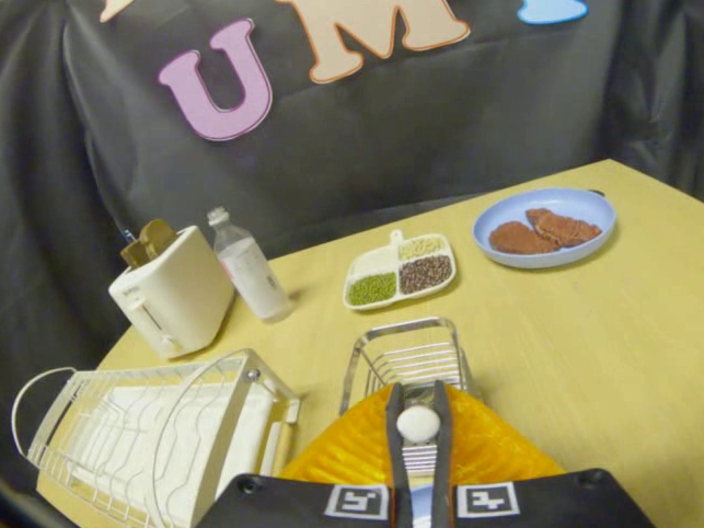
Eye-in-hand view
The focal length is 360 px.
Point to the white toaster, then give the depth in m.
[173, 291], 0.525m
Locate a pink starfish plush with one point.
This image doesn't seem to have a pink starfish plush in it.
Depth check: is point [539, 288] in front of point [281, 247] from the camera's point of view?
yes
